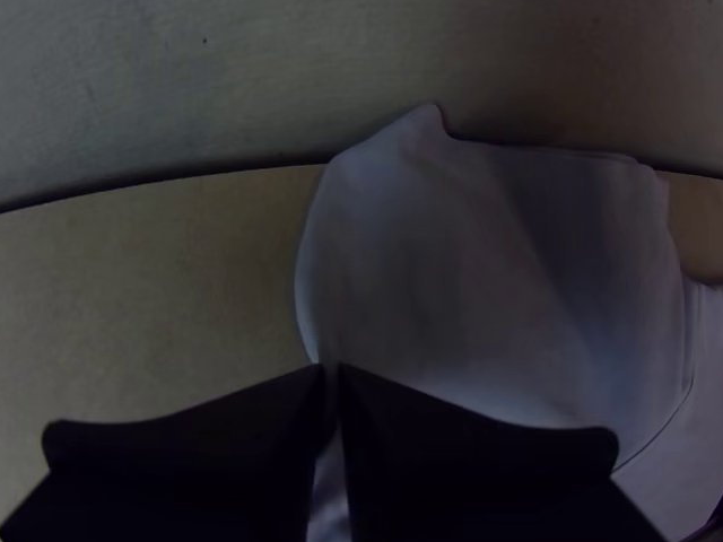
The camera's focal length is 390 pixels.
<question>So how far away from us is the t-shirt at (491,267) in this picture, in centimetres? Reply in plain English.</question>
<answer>The depth of the t-shirt at (491,267) is 15.5 cm.</answer>
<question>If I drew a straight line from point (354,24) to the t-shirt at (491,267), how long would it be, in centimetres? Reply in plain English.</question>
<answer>The Euclidean distance from point (354,24) to the t-shirt at (491,267) measures 10.6 cm.</answer>
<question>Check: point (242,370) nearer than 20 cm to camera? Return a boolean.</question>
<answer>True</answer>
